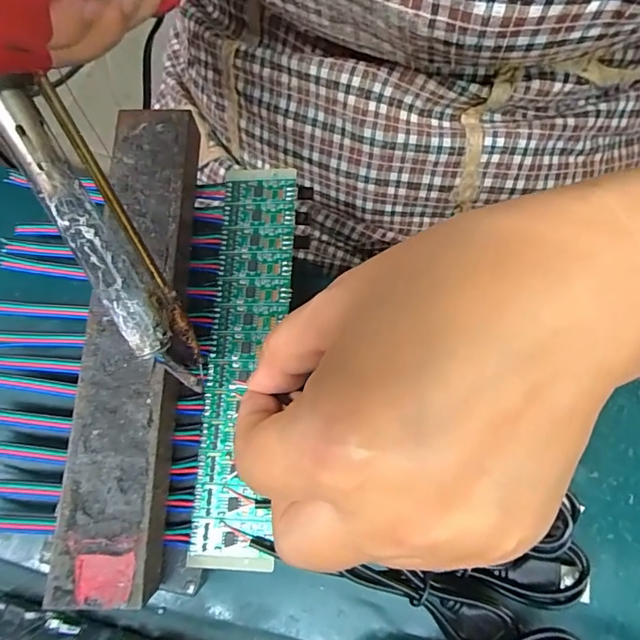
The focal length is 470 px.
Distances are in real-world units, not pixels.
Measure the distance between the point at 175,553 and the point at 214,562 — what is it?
15 millimetres

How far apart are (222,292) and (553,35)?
155mm

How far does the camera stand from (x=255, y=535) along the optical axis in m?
0.17

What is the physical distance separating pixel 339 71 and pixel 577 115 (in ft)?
0.41

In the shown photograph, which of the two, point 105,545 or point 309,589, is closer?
point 105,545

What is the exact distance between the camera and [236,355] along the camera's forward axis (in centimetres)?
19.3

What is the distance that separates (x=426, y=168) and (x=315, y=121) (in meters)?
0.07

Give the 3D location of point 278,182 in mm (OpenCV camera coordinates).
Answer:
(-19, -63, 213)

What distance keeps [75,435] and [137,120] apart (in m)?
0.13

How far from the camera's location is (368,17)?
0.606ft

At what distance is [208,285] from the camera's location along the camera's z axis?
0.663 ft

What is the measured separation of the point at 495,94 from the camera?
8.96 inches

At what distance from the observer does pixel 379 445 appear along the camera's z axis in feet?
0.32

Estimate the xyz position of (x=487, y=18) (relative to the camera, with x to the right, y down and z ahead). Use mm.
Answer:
(57, -102, 158)

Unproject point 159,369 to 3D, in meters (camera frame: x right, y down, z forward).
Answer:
(-0.059, 0.018, 0.172)

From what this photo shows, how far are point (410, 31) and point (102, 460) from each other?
0.624ft

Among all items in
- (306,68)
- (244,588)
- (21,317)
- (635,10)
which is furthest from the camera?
(306,68)

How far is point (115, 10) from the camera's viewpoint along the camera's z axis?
0.18m

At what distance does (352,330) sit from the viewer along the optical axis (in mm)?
116

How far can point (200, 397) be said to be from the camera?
18.8 centimetres

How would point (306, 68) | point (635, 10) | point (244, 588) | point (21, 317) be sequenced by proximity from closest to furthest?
point (635, 10) < point (244, 588) < point (21, 317) < point (306, 68)

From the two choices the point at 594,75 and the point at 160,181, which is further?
the point at 594,75

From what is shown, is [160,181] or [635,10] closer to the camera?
[635,10]
